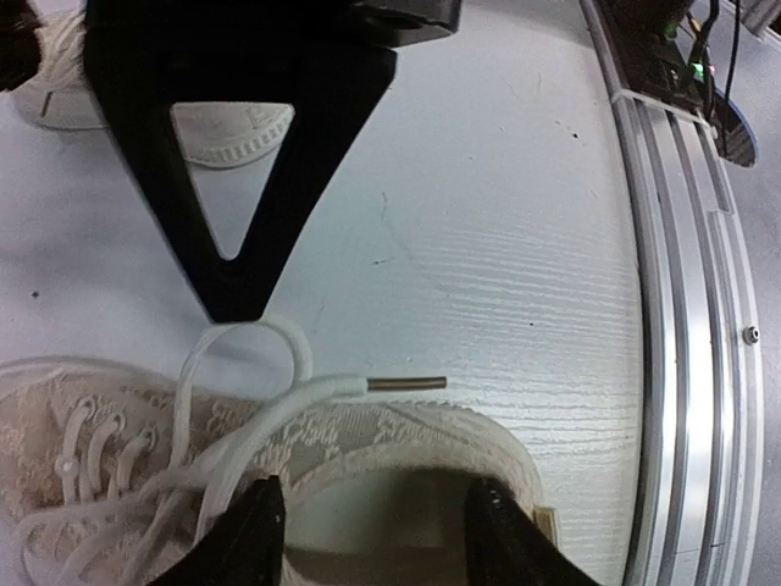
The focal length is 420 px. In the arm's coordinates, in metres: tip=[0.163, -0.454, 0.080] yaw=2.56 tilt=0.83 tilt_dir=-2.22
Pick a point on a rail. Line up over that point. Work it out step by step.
Rail: pixel (683, 305)
Spot straight below the gripper: (379, 493)
Offset right in the picture ≈ 0.174 m
Offset up in the picture ≈ 0.074 m
Picture right, in the arm's axes = (cos(yaw), sin(yaw)) = (cos(2.56), sin(2.56)) = (-0.836, 0.549)
Picture up, in the arm's axes = (-sin(yaw), cos(yaw)) = (-0.549, -0.836)
Move = offset right × picture right + offset up × picture up = 0.174 × (-0.836, 0.549) + 0.074 × (-0.549, -0.836) = (-0.186, 0.034) m
New position = tip + move = (0.163, -0.454) + (-0.186, 0.034) = (-0.023, -0.420) m
Distance to move = √((-0.186)² + 0.034²) = 0.189 m
Already lined up (within 0.02 m)? 0.189 ≥ 0.02, so no
